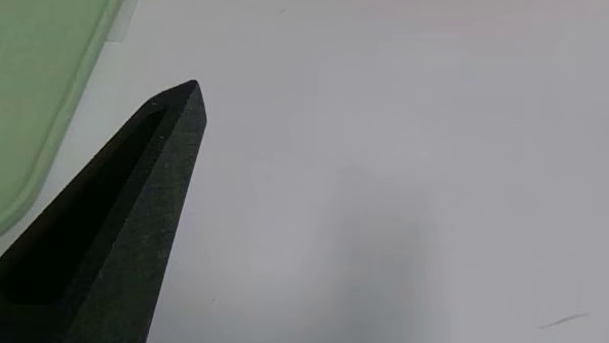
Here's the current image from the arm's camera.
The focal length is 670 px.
Straight-line distance, point 573,309 to the white table at pixel 456,187: 7 centimetres.
Straight-line distance, point 421,42 to point 565,117: 8 centimetres.
Straight-line distance, point 561,119 to point 290,96: 13 centimetres.
Straight-line distance, point 60,175 to point 519,261: 18 centimetres.
